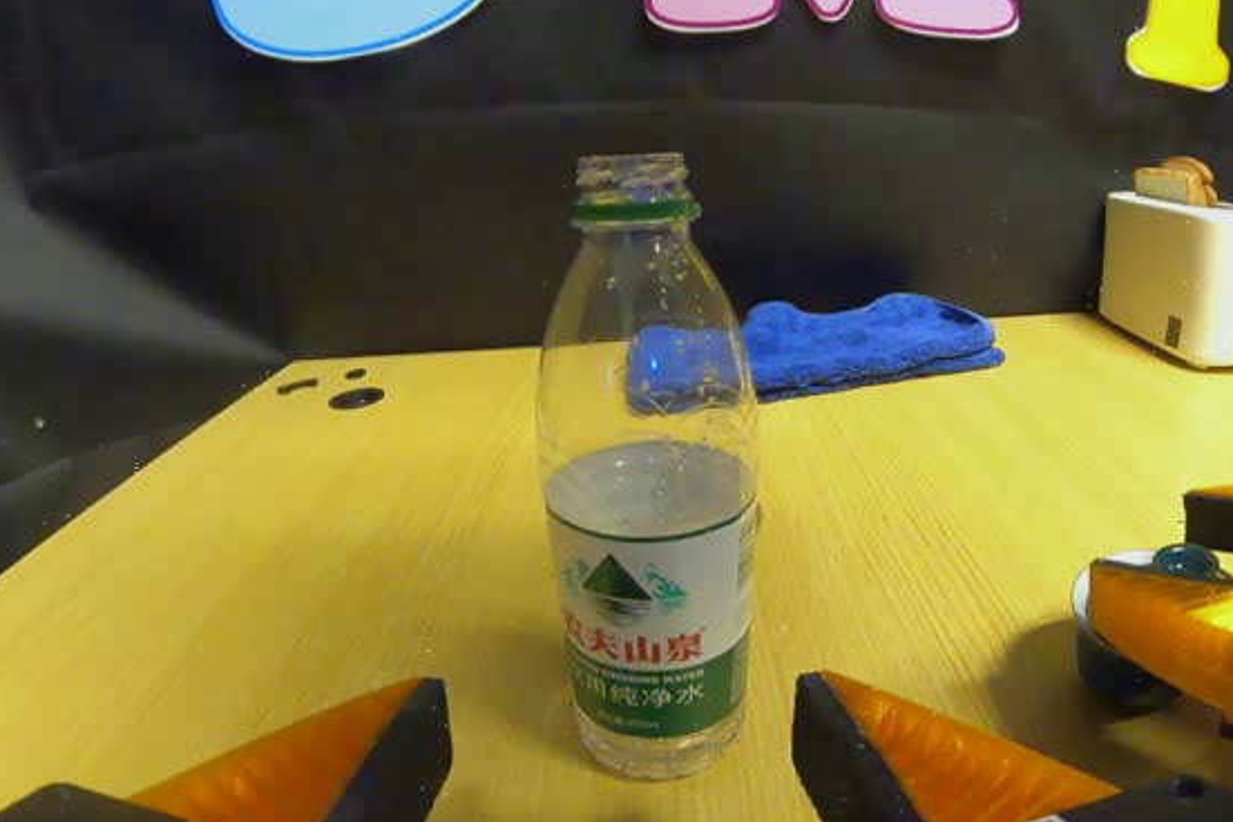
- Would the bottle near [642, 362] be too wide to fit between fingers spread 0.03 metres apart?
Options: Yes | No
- Yes
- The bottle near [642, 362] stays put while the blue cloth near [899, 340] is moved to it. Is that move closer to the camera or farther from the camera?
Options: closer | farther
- closer
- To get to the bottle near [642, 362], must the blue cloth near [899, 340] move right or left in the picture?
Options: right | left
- left
